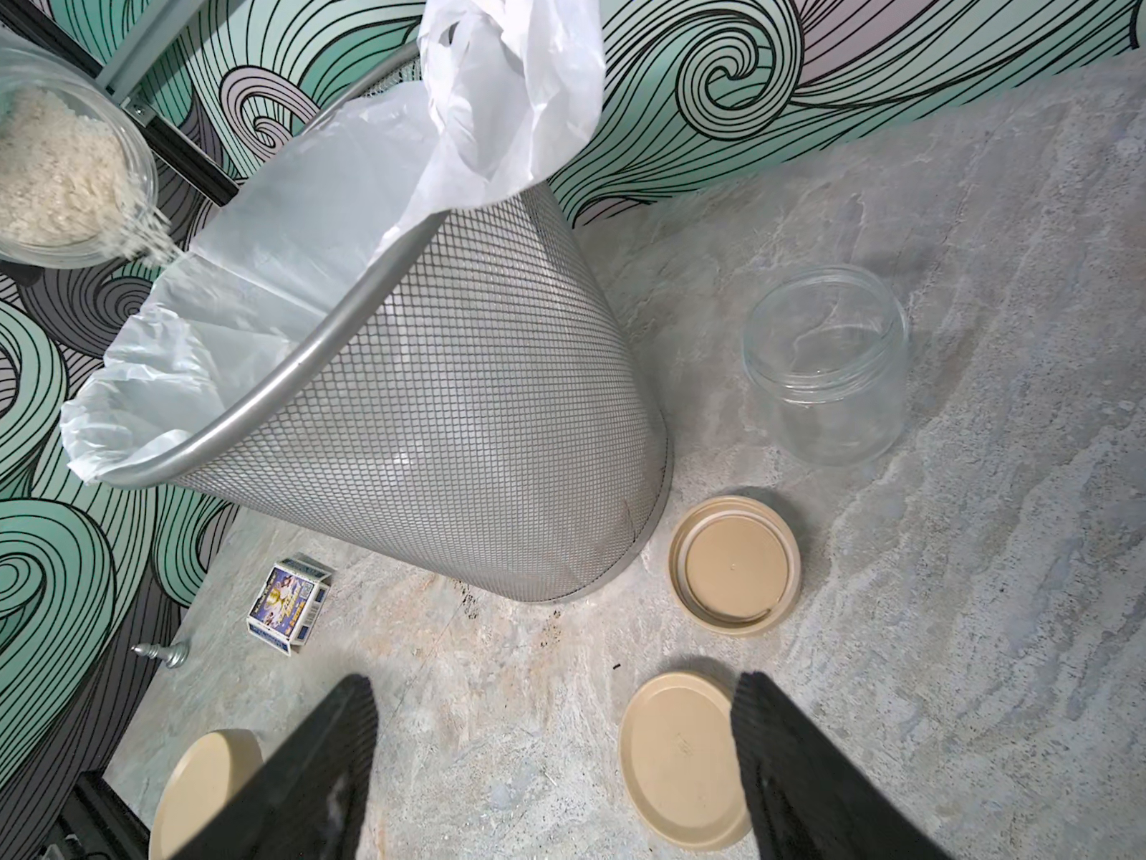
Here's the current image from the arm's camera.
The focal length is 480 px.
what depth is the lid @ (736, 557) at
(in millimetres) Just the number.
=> 325
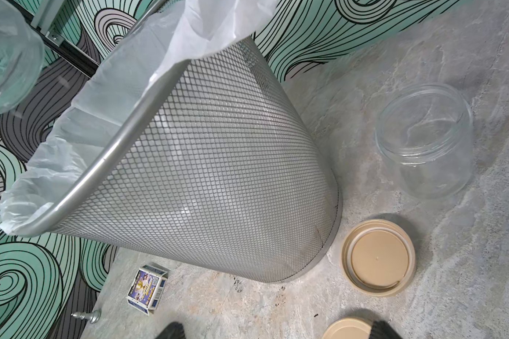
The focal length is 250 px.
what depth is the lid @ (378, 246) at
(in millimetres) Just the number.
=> 299
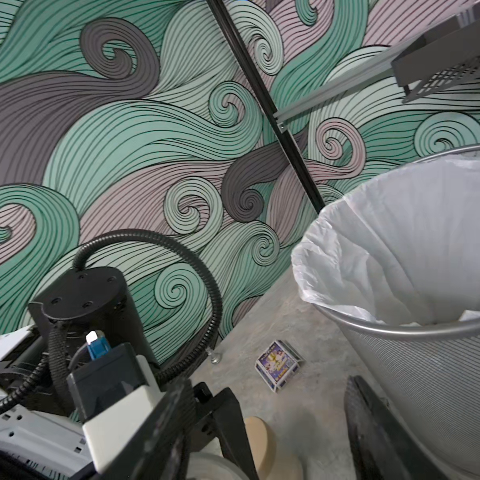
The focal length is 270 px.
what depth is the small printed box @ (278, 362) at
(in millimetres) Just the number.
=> 590
